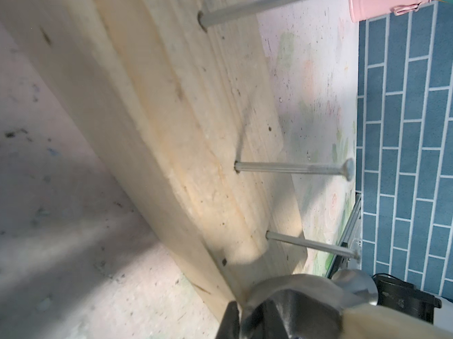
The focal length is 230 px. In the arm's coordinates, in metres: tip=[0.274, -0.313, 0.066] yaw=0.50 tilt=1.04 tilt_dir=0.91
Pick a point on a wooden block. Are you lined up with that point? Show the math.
Wooden block: pixel (161, 88)
Spot straight below the gripper: (213, 288)
Error right in the image ≈ -0.030 m
Error up in the image ≈ 0.077 m
Image right, in the arm's axes = (cos(yaw), sin(yaw)) = (cos(0.50), sin(0.50)) = (0.878, 0.479)
Image up, in the arm's axes = (-sin(yaw), cos(yaw)) = (-0.479, 0.878)
Move = error right · image right + error up · image up = -0.030 · (0.878, 0.479) + 0.077 · (-0.479, 0.878) = (-0.063, 0.053) m
New position = tip + move = (0.274, -0.313) + (-0.063, 0.053) = (0.211, -0.260) m
Distance to move = √((-0.063)² + 0.053²) = 0.082 m
Lined up (within 0.02 m)? 0.082 ≥ 0.02, so no
